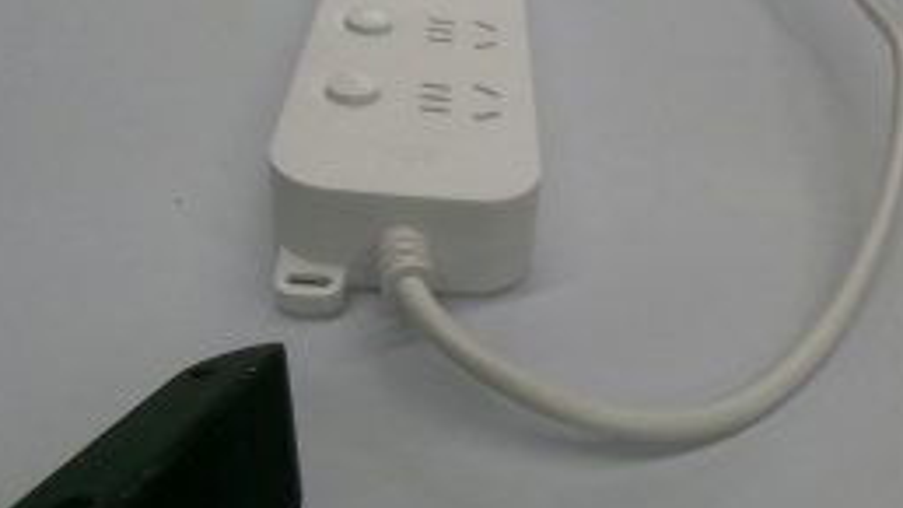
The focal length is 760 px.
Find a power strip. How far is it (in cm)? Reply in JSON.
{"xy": [407, 127], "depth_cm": 19.8}
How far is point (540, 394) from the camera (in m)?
0.169
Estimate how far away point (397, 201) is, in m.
0.179
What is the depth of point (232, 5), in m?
0.296
